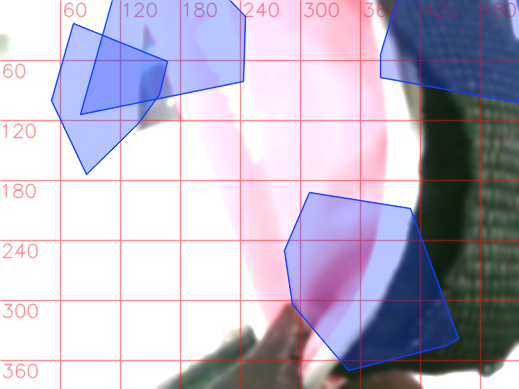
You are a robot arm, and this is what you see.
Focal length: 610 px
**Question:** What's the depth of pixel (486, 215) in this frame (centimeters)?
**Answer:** 8

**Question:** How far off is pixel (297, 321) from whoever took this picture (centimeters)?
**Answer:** 13

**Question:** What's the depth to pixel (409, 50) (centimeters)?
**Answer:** 9

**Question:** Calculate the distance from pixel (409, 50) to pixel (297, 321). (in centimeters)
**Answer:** 7

